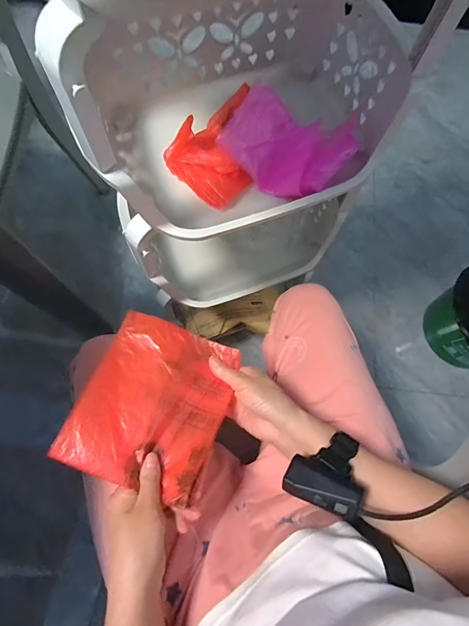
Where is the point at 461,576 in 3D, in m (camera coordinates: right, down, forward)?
(0.192, 0.222, 0.313)

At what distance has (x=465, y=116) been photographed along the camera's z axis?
4.257 feet

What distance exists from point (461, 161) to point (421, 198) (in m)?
0.216

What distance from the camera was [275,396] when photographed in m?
0.407

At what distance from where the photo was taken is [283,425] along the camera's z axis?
400 millimetres

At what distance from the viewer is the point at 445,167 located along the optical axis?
1.255m

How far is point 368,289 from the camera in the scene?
1.101 m

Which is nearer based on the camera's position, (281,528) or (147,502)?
(147,502)

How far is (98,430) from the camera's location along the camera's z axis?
35.7 cm

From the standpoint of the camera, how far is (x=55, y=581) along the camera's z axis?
36.39 inches

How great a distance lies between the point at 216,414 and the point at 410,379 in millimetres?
784

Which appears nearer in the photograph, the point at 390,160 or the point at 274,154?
the point at 274,154

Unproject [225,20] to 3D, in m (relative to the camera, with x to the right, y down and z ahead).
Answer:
(-0.012, -0.383, 0.485)

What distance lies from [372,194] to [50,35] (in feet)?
3.684

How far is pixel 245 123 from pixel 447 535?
491mm

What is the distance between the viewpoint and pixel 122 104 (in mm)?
523

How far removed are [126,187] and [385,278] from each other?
3.047 ft

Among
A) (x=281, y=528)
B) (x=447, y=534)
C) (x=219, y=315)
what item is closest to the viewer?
(x=447, y=534)

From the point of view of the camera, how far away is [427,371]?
3.391 feet

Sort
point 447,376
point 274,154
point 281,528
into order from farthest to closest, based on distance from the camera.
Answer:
point 447,376 > point 274,154 > point 281,528

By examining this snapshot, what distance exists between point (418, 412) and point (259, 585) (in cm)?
82.0

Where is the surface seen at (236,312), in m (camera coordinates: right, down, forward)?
(0.004, -0.001, 0.866)

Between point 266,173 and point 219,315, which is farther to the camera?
point 219,315
